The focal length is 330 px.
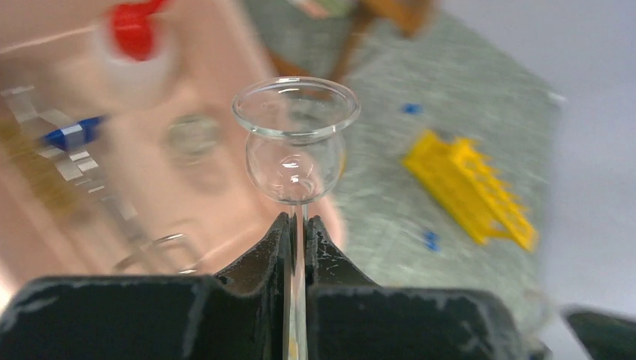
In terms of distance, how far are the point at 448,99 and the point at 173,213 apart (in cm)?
48.4

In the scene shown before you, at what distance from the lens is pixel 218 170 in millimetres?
371

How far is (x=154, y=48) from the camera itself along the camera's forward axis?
0.772ft

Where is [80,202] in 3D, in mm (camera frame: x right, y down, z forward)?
(-217, 20, 294)

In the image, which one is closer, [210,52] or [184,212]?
[210,52]

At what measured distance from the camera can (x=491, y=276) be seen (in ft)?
2.020

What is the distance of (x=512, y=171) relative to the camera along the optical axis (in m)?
0.666

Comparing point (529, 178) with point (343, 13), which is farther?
point (529, 178)

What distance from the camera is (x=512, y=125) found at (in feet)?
2.206

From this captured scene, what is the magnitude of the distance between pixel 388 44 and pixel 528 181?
0.437m

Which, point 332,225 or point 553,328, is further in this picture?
point 553,328

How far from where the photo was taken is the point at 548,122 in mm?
744

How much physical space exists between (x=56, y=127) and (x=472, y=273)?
0.631 meters

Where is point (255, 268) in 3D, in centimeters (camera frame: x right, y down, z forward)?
(-1.6, 2.3, 8.5)

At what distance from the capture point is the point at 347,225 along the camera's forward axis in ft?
1.518

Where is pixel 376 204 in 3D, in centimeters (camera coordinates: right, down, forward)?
(8.8, 3.7, 48.9)

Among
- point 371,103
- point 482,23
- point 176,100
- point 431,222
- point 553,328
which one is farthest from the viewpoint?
point 553,328

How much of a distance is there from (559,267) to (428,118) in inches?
18.93

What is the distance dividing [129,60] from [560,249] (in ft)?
2.838

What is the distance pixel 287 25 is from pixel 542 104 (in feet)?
2.055

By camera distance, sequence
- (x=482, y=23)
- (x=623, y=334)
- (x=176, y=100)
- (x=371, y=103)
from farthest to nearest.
(x=482, y=23), (x=371, y=103), (x=176, y=100), (x=623, y=334)

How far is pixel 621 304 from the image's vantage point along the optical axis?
0.612 metres

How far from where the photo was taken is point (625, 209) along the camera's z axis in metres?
0.640
